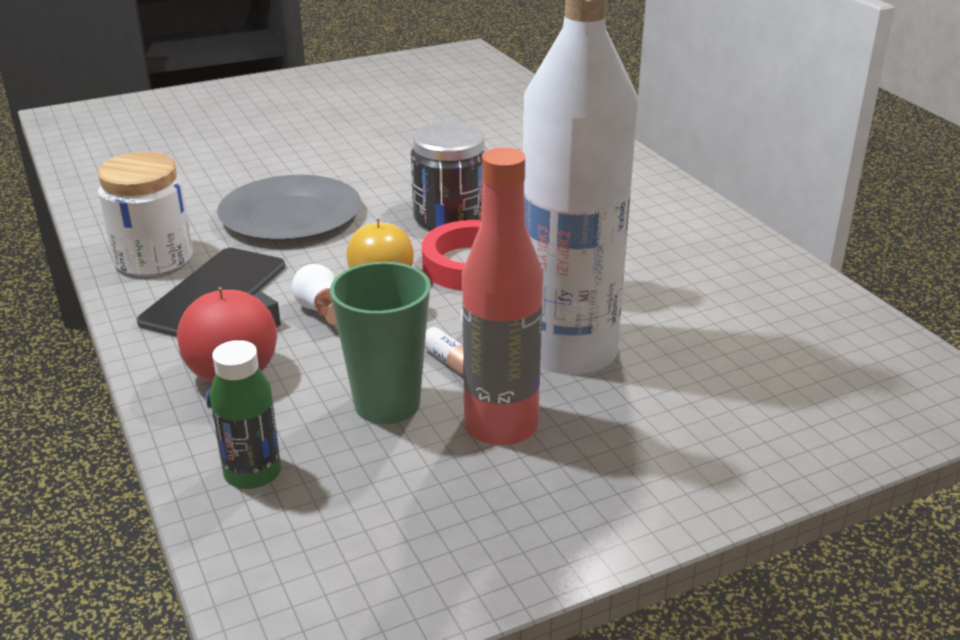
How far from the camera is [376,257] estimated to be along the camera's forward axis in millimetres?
1007

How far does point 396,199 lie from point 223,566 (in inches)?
22.37

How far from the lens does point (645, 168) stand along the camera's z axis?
1277mm

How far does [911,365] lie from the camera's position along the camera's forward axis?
0.933 meters

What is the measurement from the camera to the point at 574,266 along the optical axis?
2.840 feet

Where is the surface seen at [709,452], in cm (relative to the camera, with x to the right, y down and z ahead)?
(17.8, 10.3, 83.5)

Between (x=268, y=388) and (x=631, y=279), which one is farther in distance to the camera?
(x=631, y=279)

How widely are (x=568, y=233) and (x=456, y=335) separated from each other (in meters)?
0.174

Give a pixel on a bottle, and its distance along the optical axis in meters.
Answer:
[580, 189], 0.829 meters

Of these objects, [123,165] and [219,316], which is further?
[123,165]

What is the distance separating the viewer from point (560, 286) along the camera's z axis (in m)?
0.878

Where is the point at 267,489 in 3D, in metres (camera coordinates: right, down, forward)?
(-0.158, 0.126, 0.800)

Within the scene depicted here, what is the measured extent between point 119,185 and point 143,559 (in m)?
0.896

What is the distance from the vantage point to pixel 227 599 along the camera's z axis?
709 millimetres

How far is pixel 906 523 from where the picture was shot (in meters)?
1.785

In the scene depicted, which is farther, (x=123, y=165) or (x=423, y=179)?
(x=423, y=179)

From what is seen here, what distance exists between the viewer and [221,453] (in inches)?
31.20

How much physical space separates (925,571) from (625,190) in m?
1.140
